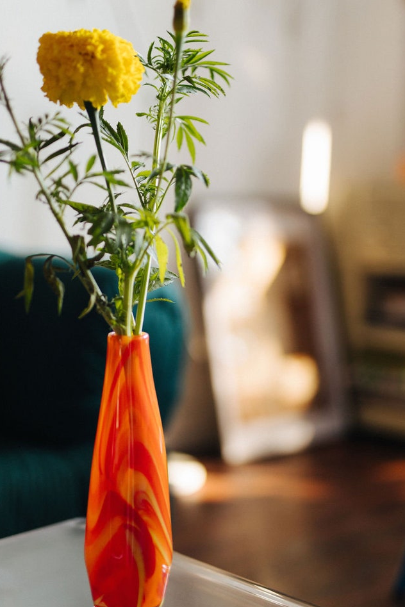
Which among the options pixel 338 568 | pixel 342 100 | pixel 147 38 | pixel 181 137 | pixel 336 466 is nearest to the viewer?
pixel 181 137

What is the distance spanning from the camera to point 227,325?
3.04 metres

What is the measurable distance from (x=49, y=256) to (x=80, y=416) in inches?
27.9

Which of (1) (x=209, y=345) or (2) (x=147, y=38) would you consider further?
(1) (x=209, y=345)

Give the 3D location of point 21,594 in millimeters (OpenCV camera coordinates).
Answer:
(-182, 292, 905)

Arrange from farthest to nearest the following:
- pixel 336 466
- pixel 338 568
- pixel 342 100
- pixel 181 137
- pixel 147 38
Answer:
pixel 342 100
pixel 336 466
pixel 338 568
pixel 147 38
pixel 181 137

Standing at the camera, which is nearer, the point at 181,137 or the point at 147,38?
the point at 181,137

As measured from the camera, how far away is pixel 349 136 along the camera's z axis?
11.6ft

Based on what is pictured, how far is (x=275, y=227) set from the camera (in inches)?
128

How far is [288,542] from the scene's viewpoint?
230 cm

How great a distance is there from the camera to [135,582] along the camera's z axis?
831 mm

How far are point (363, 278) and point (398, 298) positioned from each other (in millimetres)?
158

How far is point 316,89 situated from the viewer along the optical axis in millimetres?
3423

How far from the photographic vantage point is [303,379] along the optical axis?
3.28m

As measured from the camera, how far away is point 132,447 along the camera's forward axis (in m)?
0.81

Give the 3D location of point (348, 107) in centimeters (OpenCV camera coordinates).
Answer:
(59, -79, 353)

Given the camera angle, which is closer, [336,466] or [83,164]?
[83,164]

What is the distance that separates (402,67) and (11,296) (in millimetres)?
2513

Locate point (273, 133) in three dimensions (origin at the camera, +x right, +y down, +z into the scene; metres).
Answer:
(0.27, -0.63, 3.29)

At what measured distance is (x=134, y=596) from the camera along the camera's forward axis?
0.84 metres

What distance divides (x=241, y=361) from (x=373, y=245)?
2.27 feet

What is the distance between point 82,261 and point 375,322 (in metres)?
2.66

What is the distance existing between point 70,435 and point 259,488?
130 centimetres
